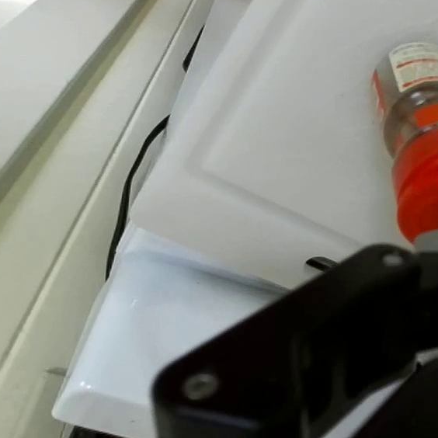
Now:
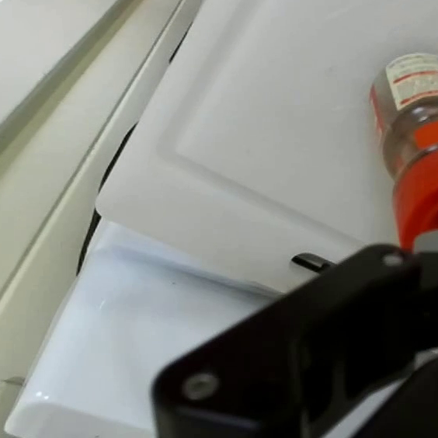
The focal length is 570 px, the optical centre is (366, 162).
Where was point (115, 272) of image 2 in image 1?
[144, 274]
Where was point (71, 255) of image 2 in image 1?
[100, 255]
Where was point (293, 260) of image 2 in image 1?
[307, 263]
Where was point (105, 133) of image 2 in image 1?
[125, 137]
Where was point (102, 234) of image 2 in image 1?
[130, 238]
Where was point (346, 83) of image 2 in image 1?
[356, 107]
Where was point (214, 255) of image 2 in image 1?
[236, 258]
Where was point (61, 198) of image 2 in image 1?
[88, 201]
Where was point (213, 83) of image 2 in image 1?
[237, 108]
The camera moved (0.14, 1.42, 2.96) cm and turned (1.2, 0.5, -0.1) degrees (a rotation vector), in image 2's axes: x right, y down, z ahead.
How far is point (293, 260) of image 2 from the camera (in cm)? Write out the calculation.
Same point in image 1: (307, 263)
Lens distortion: small
With the camera's turn undone = (307, 263) rotated by (-1.2, -0.5, 0.1) degrees = (302, 275)
Shift in y = 275 - 260 = 15 px
Pixels from centre = 275 - 162 = 113 px
Depth = (focal length * move down - pixels from centre * move ahead) / shift = (570 * 1.42 - 113 * 2.96) / 15 = (809.4 - 334.48) / 15 = 474.92 / 15 = 31.7 cm
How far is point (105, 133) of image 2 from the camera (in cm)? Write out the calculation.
Same point in image 1: (125, 137)
Lens distortion: small
With the camera's turn undone = (125, 137) rotated by (-1.2, -0.5, 0.1) degrees = (119, 148)
Shift in y = 148 - 133 = 15 px
Pixels from centre = 148 - 162 = -14 px
Depth = (focal length * move down - pixels from centre * move ahead) / shift = (570 * 1.42 - (-14) * 2.96) / 15 = (809.4 - (-41.44)) / 15 = 850.84 / 15 = 56.7 cm
